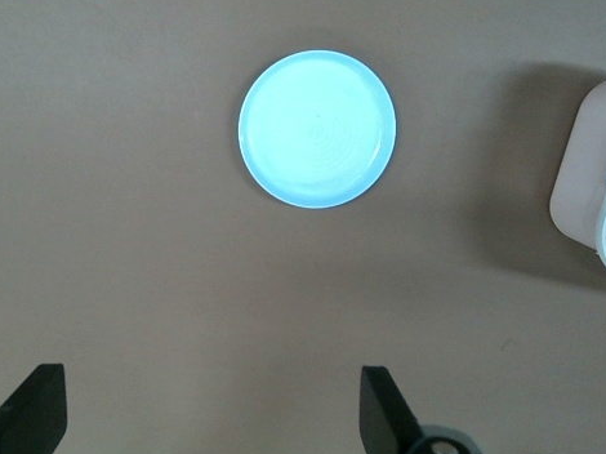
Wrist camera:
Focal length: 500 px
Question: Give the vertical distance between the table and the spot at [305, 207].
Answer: 17 mm.

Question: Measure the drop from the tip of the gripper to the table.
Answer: 471 mm.

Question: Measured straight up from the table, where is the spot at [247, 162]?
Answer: 17 mm.

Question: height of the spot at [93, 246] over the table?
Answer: 0 mm.

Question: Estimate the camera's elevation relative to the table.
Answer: 622 mm.

